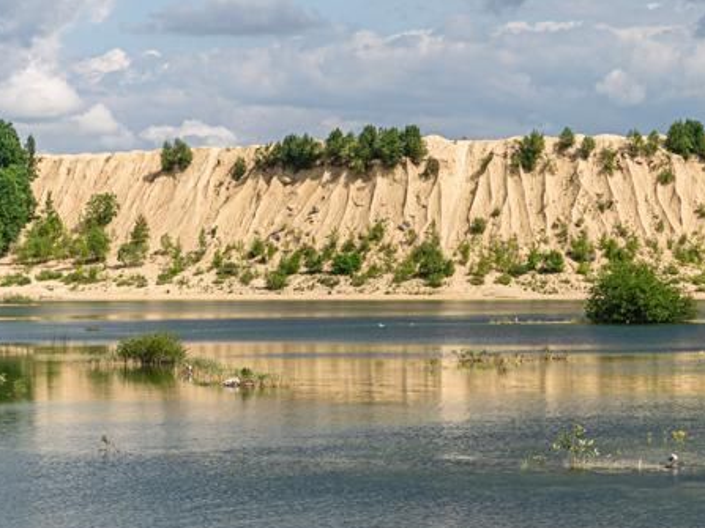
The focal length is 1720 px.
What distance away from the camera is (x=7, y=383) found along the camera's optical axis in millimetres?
71666

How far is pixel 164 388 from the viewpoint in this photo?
6963 cm

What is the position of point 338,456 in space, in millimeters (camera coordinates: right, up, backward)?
(-384, -5297, -47310)

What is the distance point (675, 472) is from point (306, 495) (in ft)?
30.7

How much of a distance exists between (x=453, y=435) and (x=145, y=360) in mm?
30628

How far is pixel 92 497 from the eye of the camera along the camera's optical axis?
40.5 m

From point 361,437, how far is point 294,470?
743cm

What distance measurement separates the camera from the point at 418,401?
205 feet

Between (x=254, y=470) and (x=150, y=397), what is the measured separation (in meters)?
21.7

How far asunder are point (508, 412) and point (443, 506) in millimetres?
20295

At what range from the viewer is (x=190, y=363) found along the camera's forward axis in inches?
3123

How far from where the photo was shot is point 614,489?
39931 mm

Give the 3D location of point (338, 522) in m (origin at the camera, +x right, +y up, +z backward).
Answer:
(-0.29, -5.43, -36.05)

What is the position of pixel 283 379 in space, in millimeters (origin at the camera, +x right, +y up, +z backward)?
(-2896, -4837, -72204)

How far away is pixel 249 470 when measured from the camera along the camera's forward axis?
44.7 metres

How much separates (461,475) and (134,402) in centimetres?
2328

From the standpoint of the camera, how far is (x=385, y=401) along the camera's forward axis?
6263 centimetres

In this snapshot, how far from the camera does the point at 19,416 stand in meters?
59.2
